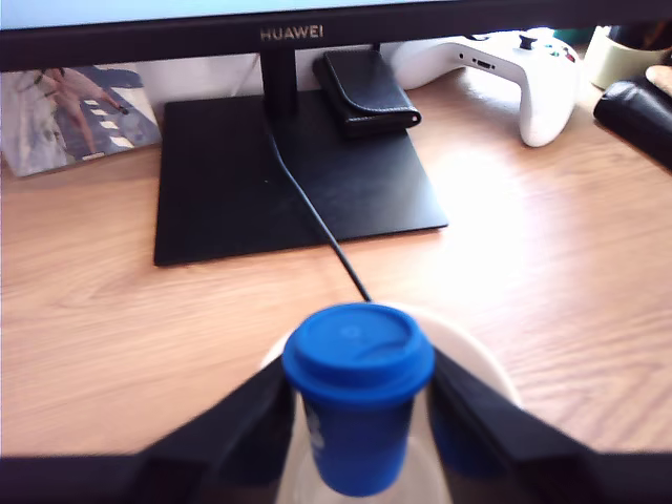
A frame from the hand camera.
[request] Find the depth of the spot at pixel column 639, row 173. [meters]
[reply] Approx. 0.350 m
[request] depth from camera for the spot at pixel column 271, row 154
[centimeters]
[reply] Approx. 35.0 cm
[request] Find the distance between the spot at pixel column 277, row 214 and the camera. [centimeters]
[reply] Approx. 30.7 cm
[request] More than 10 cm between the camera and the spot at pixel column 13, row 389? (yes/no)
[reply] Yes
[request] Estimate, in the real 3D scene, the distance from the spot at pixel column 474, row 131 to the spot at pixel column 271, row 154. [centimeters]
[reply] Approx. 16.6 cm
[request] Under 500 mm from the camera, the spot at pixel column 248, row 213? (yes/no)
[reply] Yes
